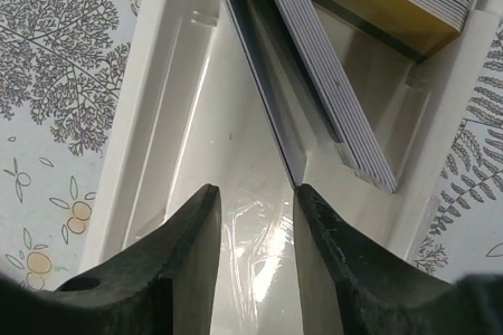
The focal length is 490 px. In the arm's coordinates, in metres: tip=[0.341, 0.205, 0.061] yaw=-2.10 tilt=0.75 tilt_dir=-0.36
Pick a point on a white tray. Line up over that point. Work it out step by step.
White tray: pixel (192, 139)
Spot straight below the gripper: (277, 161)
Error right in the image ≈ -0.037 m
Error up in the image ≈ 0.010 m
Image right, in the arm's axes = (cos(yaw), sin(yaw)) = (cos(-2.10), sin(-2.10)) = (-0.505, -0.863)
Image up, in the arm's axes = (-sin(yaw), cos(yaw)) = (0.863, -0.505)
Move = error right × image right + error up × image up = -0.037 × (-0.505, -0.863) + 0.010 × (0.863, -0.505) = (0.027, 0.027) m
Goal = tip + move = (0.341, 0.205) + (0.027, 0.027) = (0.368, 0.232) m
Length of the move = √(0.027² + 0.027²) = 0.038 m
Already lined up (within 0.02 m)? 0.038 ≥ 0.02, so no
